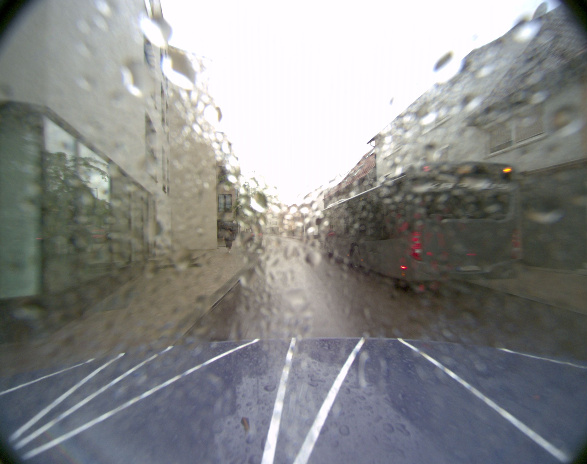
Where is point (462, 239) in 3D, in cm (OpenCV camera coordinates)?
(359, 10, 441)

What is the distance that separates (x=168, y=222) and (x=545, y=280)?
1593 cm

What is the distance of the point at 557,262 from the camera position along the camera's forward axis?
648 cm

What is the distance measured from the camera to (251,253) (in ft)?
44.7

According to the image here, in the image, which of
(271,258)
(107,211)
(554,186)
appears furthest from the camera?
(271,258)

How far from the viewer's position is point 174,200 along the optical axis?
13.7 m

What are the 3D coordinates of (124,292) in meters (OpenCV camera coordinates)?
(-4.67, 1.58, 5.65)

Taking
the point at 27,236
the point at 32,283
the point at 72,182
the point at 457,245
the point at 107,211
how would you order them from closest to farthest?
the point at 27,236, the point at 32,283, the point at 72,182, the point at 457,245, the point at 107,211

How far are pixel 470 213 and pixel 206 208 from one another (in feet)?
46.8

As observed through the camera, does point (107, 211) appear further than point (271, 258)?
No

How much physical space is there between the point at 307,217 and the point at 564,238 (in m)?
35.4

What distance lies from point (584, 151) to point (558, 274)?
3.64 m

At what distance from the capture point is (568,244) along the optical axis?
20.6 feet

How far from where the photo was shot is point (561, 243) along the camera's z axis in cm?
639

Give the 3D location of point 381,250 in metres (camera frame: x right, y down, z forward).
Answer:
(2.36, 0.45, 5.62)

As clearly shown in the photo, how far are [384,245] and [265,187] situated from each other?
13950 mm

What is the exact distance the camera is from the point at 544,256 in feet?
22.3

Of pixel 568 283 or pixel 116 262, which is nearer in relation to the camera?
pixel 568 283

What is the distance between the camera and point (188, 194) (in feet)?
46.2

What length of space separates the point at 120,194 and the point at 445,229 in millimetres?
16274

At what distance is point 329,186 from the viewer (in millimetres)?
36228

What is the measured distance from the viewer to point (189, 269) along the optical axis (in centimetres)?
821

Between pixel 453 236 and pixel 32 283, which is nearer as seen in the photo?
pixel 32 283
